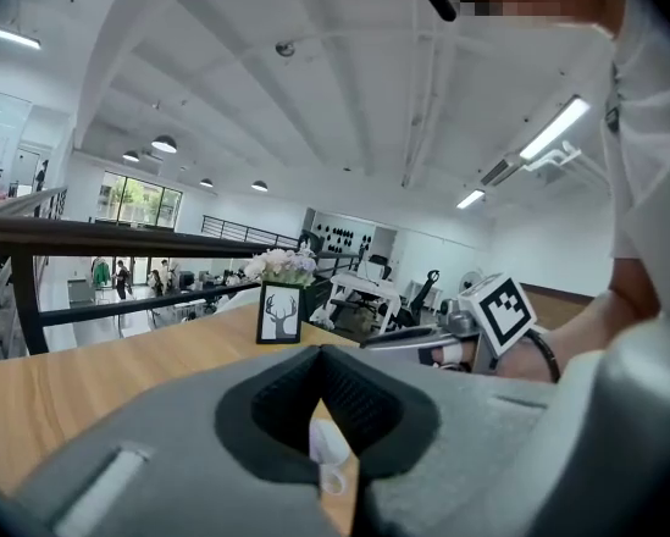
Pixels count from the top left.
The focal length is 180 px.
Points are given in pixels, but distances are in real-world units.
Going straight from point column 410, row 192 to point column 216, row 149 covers 6.3m.
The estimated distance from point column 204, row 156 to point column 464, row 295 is 7.8m.
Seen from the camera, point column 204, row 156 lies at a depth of 4.9m.
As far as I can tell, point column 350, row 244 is 5.7m from the camera.
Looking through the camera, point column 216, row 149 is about 4.7m away.
